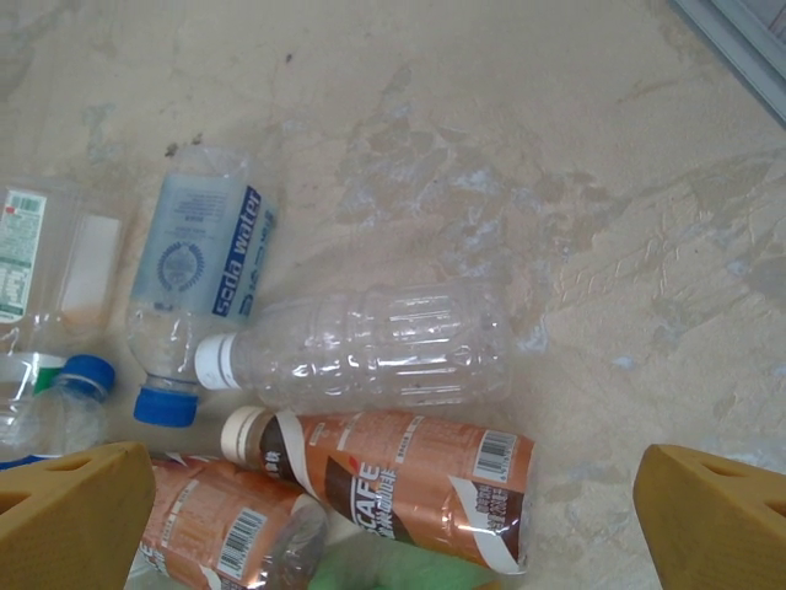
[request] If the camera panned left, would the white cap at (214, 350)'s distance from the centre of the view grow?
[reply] no
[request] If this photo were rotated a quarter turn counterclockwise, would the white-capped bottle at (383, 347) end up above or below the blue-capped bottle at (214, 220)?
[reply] above
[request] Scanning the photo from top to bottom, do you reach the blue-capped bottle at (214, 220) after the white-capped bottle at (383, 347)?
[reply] no
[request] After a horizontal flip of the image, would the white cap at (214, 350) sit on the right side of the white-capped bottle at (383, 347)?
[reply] yes
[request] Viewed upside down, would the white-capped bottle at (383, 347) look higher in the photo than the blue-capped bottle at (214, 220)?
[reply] yes
